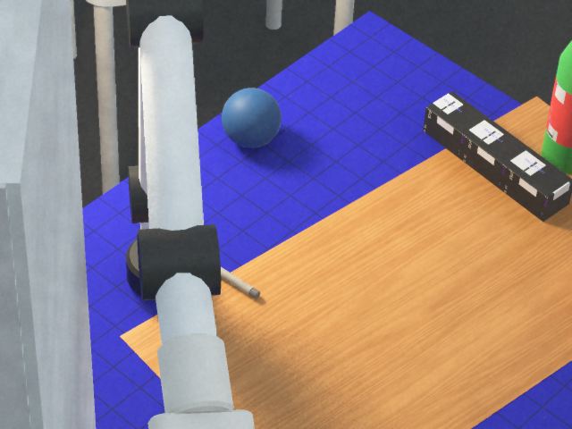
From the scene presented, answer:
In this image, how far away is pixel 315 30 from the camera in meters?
3.32

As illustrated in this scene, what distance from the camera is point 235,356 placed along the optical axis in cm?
182.0

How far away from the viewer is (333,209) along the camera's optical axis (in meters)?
1.97

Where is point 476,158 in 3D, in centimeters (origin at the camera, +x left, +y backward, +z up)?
(-21.1, -200.3, 6.2)

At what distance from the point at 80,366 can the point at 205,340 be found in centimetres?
14.1

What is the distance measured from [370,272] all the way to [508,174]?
197 mm

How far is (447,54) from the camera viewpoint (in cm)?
328.5

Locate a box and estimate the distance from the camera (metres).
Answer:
(498, 155), 1.979 metres

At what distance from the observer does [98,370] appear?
1801 mm

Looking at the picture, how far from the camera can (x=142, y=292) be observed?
141.9 centimetres

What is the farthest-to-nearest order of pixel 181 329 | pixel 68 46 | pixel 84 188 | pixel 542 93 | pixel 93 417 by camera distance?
pixel 542 93 → pixel 84 188 → pixel 93 417 → pixel 181 329 → pixel 68 46

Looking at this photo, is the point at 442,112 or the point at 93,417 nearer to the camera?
the point at 93,417

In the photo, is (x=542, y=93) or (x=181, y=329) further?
(x=542, y=93)

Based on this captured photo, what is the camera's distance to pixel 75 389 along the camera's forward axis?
1.42 metres

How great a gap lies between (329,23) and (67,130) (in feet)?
6.76

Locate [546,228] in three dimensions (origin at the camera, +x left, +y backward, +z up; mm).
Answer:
(-282, -1960, -15)

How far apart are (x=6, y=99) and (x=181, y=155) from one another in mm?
429

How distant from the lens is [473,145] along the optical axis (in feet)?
6.55
